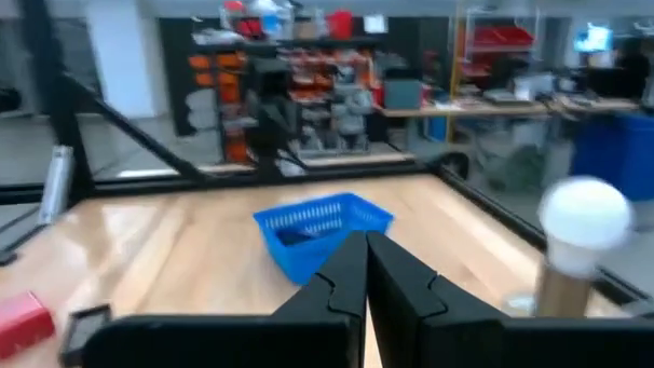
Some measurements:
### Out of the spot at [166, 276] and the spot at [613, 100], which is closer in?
The spot at [166, 276], by the look of it.

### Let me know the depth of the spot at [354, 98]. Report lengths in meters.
Somewhere near 2.15 m.

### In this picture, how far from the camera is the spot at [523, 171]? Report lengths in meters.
Maybe 2.66 m.

